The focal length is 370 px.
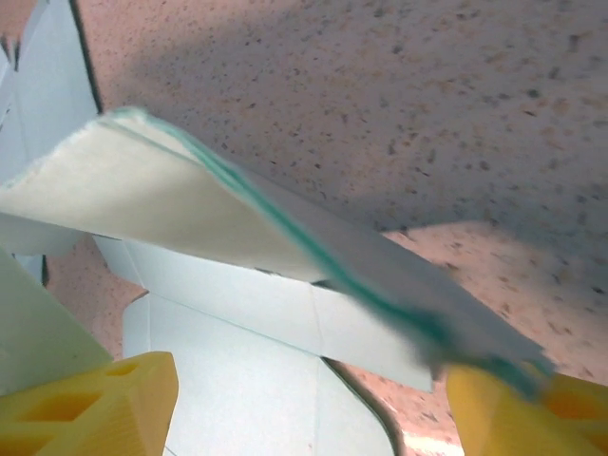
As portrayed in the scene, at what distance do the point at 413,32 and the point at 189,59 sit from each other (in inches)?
5.51

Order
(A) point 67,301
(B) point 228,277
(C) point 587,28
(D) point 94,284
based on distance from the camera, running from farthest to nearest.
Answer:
(A) point 67,301 → (D) point 94,284 → (B) point 228,277 → (C) point 587,28

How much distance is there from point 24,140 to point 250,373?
401mm

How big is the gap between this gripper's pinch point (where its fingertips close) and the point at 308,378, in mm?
82

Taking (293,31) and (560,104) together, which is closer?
(560,104)

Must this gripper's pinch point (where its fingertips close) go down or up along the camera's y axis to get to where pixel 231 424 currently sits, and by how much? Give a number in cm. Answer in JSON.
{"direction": "down", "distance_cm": 7.1}

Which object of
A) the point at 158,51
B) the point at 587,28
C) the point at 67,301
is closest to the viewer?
the point at 587,28

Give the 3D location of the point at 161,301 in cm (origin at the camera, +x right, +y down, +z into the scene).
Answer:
(-9.4, 4.6, 24.4)

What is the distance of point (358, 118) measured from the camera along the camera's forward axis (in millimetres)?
149

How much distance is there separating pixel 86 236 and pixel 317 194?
24.9cm

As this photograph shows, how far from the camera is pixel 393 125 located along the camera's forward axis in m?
0.140

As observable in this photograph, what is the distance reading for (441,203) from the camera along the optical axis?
0.130m

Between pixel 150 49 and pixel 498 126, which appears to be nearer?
pixel 498 126

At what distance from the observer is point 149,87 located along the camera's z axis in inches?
9.72

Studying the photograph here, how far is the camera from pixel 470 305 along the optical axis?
11.9 centimetres

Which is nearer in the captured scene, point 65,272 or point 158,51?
point 158,51

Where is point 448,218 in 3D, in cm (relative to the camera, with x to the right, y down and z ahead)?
(5.0, -0.4, 12.8)

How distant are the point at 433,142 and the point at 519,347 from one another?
0.071 m

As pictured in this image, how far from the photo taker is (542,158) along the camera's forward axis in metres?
0.110

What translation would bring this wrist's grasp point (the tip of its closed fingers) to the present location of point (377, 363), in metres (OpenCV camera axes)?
(0.027, 0.017, 0.052)

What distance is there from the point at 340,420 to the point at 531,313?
8.9cm

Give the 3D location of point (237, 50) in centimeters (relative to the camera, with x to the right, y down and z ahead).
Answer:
(-3.5, -9.4, 19.2)

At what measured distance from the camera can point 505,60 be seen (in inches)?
4.55

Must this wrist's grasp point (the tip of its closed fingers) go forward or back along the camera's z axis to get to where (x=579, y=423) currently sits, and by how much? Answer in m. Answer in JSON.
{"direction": "back", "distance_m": 0.034}

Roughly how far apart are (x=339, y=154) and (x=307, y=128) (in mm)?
22

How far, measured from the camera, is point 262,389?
18.7 centimetres

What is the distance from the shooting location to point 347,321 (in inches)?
5.90
